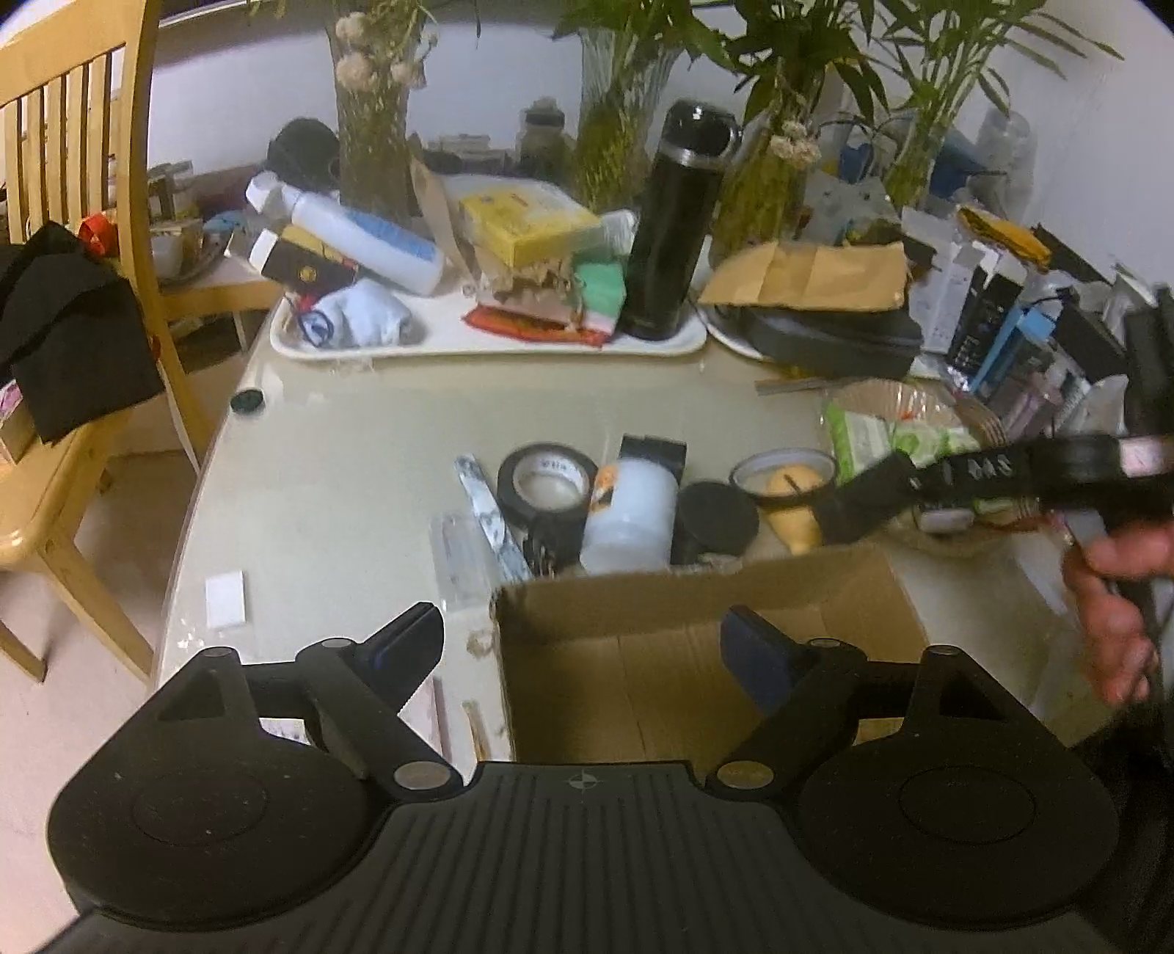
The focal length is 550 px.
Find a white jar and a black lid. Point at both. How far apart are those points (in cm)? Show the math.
White jar: at (633, 498), depth ≈ 31.6 cm
Black lid: at (706, 130), depth ≈ 36.1 cm
Difference in the image plane ≈ 30.1 cm
Depth difference = 36.1 - 31.6 = 4.5 cm
Total distance = √(difference in the image plane² + depth difference²) = √(30.1² + 4.5²) = 30.4 cm
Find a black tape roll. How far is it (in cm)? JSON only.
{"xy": [532, 461], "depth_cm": 38.2}
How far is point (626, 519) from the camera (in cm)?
30.9
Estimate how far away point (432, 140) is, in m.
0.841
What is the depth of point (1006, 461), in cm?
16.0
